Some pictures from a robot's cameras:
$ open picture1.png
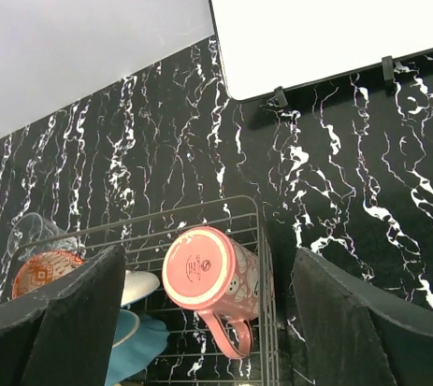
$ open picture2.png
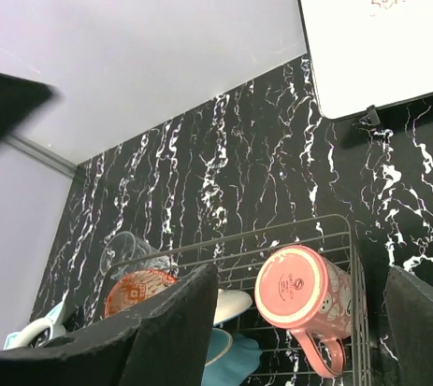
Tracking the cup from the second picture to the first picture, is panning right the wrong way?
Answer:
yes
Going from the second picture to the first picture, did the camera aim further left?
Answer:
no
